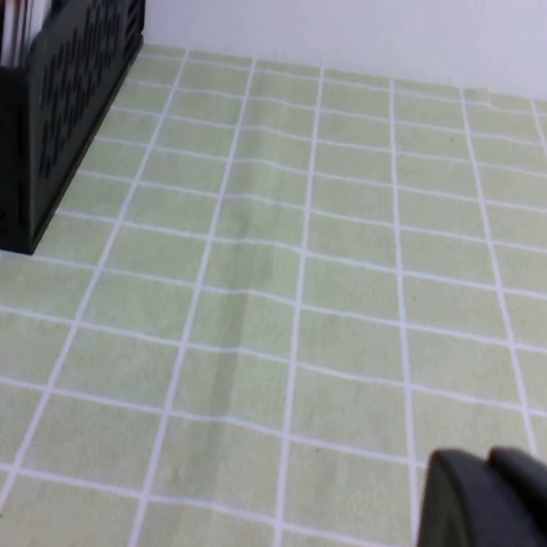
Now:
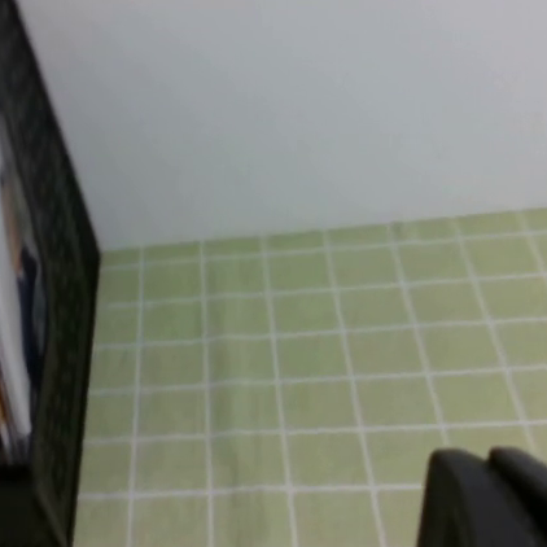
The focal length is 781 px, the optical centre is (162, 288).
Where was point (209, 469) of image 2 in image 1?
[215, 221]
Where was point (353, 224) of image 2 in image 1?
[423, 79]
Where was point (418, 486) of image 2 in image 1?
[456, 283]
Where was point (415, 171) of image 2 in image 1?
[509, 22]
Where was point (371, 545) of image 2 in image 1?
[390, 317]
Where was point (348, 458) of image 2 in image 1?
[378, 245]
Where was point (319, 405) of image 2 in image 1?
[355, 199]
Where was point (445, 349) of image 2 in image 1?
[508, 187]
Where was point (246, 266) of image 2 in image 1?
[299, 85]
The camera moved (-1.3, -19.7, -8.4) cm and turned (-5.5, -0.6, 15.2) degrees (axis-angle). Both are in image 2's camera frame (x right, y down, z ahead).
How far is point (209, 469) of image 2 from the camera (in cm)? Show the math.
Same point in image 1: (215, 221)
Lens distortion: small
With the camera's turn undone = (215, 221) rotated by (5.5, 0.6, -15.2) degrees = (194, 133)
Disparity in y = 133 - 469 = -336 px
Pixels from centre = 133 - 288 = -155 px
Depth = (focal length · move down - pixels from centre · move ahead) / disparity = (781 · (-19.7) - (-155) · (-8.4)) / (-336) = (-15385.7 - 1302) / (-336) = -16687.7 / (-336) = 49.7 cm
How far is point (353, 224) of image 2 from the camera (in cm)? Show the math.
Same point in image 1: (423, 79)
Lens distortion: small
With the camera's turn undone = (423, 79) rotated by (5.5, 0.6, -15.2) degrees = (365, -69)
Disparity in y = -69 - 224 = -293 px
Pixels from centre = -69 - 288 = -357 px
Depth = (focal length · move down - pixels from centre · move ahead) / disparity = (781 · (-19.7) - (-357) · (-8.4)) / (-293) = (-15385.7 - 2998.8) / (-293) = -18384.5 / (-293) = 62.7 cm
